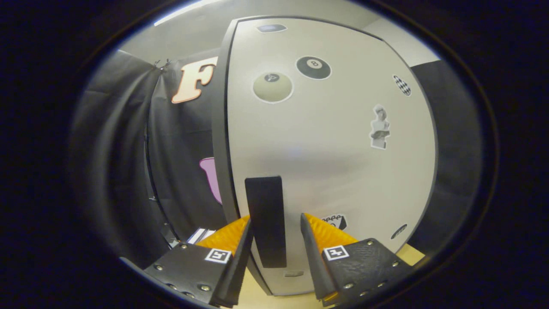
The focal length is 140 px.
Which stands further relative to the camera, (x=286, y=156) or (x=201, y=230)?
(x=201, y=230)

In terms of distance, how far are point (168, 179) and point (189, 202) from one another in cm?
15.2

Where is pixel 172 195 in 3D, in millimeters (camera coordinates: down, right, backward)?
(178, -470, -480)

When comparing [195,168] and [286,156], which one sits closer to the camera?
[286,156]

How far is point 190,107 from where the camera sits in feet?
1.614

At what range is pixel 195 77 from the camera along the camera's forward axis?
0.474m

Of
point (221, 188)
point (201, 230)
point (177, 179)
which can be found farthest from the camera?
point (177, 179)

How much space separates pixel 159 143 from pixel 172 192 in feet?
0.840

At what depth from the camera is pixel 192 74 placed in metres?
0.469

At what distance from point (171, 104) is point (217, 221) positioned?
2.164ft

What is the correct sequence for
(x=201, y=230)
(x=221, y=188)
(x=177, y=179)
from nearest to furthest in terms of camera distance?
(x=221, y=188), (x=201, y=230), (x=177, y=179)

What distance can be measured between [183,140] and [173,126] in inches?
4.15

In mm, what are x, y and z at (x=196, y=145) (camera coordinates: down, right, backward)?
(-69, -336, -510)

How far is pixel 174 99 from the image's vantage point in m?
0.477

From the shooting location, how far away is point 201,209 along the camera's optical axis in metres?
0.511

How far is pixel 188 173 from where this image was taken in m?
0.507

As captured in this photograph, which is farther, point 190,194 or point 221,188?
point 190,194

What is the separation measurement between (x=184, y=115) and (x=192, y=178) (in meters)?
0.321

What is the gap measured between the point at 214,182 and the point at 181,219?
0.296 metres

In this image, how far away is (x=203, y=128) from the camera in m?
0.509

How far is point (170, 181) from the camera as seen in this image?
48.2cm

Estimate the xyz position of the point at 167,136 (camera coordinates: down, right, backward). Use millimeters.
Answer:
(-124, -496, -483)

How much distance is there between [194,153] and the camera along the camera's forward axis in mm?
511
